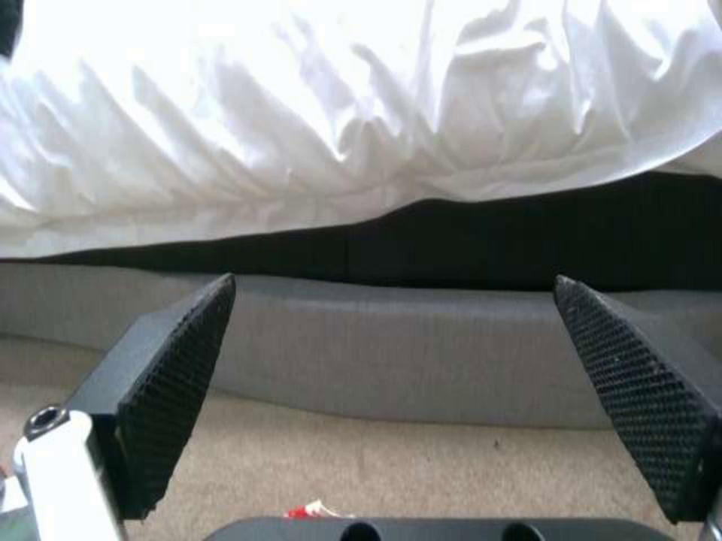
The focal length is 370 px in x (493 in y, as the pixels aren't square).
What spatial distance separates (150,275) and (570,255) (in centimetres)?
61.4

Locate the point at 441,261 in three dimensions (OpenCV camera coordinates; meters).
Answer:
(0.100, -0.008, 0.479)

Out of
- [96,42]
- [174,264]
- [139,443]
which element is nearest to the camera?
[139,443]

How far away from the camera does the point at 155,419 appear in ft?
0.270

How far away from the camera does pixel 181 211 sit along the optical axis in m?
0.469

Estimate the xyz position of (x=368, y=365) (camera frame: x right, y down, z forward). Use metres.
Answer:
(0.006, 0.098, 0.503)

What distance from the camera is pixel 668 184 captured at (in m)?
0.395

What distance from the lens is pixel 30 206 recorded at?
47.2 cm

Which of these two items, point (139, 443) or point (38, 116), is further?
point (38, 116)

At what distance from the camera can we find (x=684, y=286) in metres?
0.442

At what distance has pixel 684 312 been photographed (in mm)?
417

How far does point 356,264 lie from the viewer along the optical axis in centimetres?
50.5

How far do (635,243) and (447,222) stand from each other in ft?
0.703

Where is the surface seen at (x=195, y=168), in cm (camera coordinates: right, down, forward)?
(-19.1, -8.5, 41.5)

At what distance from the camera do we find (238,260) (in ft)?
1.787

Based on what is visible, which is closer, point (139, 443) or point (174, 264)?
point (139, 443)

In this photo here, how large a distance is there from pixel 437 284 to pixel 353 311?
11.5cm

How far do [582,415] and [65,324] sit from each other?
2.981 ft

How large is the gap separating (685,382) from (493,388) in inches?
16.77

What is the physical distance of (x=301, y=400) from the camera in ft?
1.842

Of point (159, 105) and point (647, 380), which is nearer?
point (647, 380)

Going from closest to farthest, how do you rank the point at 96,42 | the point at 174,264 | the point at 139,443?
the point at 139,443, the point at 96,42, the point at 174,264

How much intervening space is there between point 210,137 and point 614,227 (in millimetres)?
460
